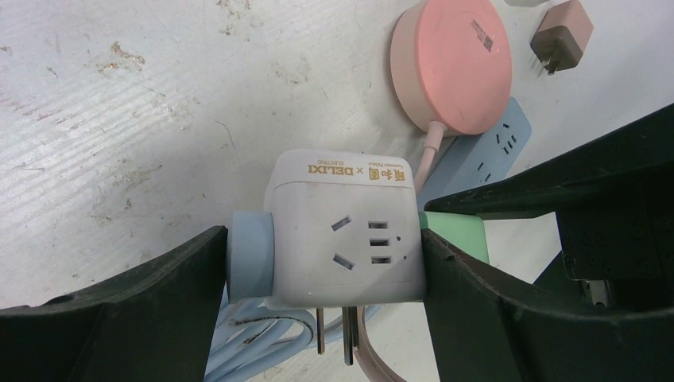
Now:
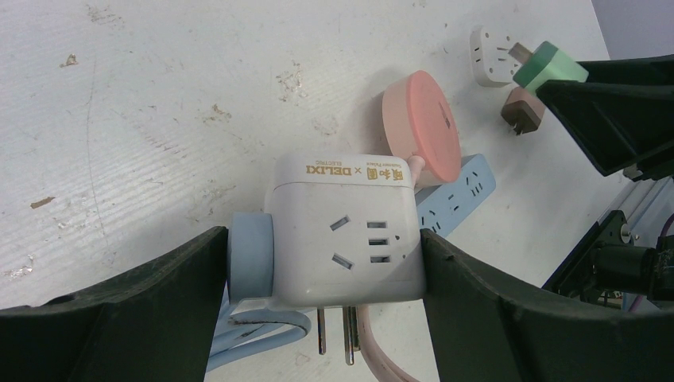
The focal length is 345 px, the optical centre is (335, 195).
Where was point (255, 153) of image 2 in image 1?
[188, 116]
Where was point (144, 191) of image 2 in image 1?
[15, 183]
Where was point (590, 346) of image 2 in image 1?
on the gripper
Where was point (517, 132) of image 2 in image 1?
[550, 70]
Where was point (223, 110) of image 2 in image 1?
[130, 51]
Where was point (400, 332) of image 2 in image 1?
[392, 325]
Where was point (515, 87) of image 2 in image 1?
[554, 5]
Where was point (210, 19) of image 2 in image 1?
out of view
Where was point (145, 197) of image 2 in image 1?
[18, 193]
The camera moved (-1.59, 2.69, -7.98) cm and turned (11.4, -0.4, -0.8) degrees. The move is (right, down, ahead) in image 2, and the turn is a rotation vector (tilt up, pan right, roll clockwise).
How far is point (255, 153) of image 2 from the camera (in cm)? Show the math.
Match in image 1: (188, 116)
Lens distortion: small
Without the rotation = (188, 116) rotated by (-11.4, 0.4, 0.8) degrees = (195, 184)
Disparity in x = 195 - 255 = -60 px
Pixels from centre = 195 - 335 = -140 px
Depth = (focal length * move right - pixels from centre * move ahead) / disparity = (345 * (-1.59) - (-140) * (-7.98)) / (-60) = (-548.55 - 1117.2) / (-60) = -1665.75 / (-60) = 27.8 cm
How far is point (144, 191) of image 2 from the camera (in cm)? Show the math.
Match in image 1: (15, 183)
Lens distortion: small
Without the rotation = (15, 183) rotated by (-11.4, 0.4, 0.8) degrees = (15, 247)
Disparity in x = 15 - 144 = -129 px
Pixels from centre = 15 - 335 = -320 px
Depth = (focal length * move right - pixels from centre * move ahead) / disparity = (345 * (-1.59) - (-320) * (-7.98)) / (-129) = (-548.55 - 2553.6) / (-129) = -3102.15 / (-129) = 24.0 cm
